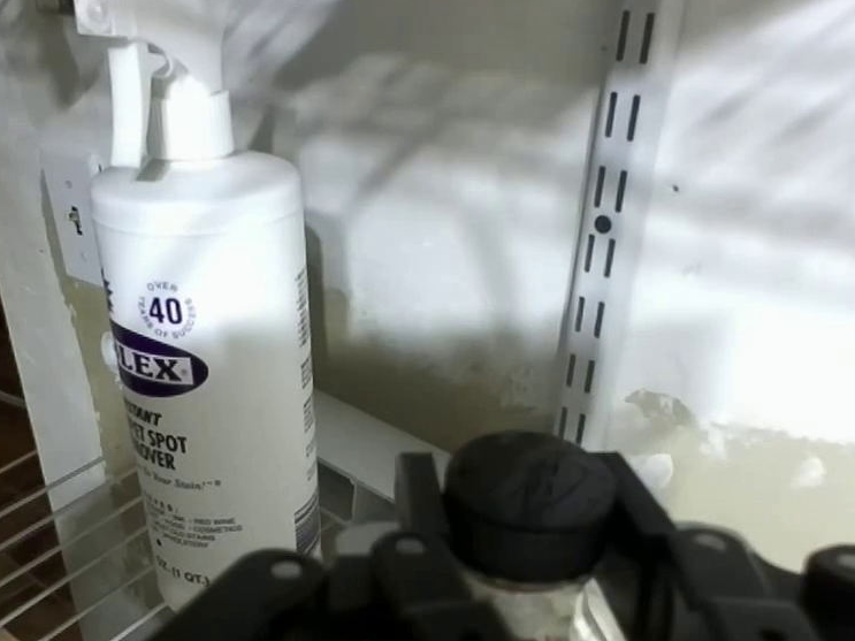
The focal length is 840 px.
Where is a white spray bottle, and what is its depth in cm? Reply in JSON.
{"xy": [214, 383], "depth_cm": 31.7}
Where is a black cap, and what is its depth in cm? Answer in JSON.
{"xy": [531, 520], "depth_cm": 14.8}
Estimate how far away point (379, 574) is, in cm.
12.0
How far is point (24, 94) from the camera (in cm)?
63.3
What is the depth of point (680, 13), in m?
0.334
